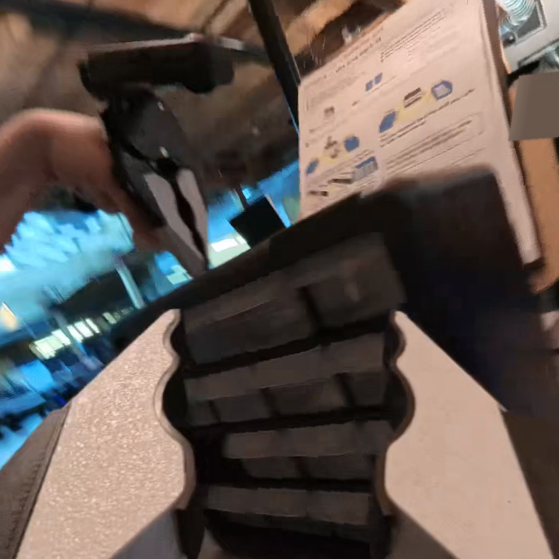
Operator: Check whether the distance from the camera to the spot at pixel (216, 5) exceeds 2100 mm. Answer yes or no.
Robot: yes
Operator: Of the two, the spot at pixel (510, 407) and the spot at pixel (405, 396), which is closest to the camera?
Robot: the spot at pixel (405, 396)
Operator: Determine whether the spot at pixel (362, 180) or the spot at pixel (130, 470) is closer to the camera.
Robot: the spot at pixel (130, 470)
Operator: The spot at pixel (211, 273) from the spot at pixel (510, 407), distance? Measure in millimeters.
Robot: 172 mm
Operator: The spot at pixel (171, 388) and the spot at pixel (211, 273): which of them is farther from the lens?
Robot: the spot at pixel (211, 273)
Operator: I'm wondering how far the spot at pixel (171, 388) is from the spot at pixel (216, 5). Measure in millimeters.
Robot: 5031 mm
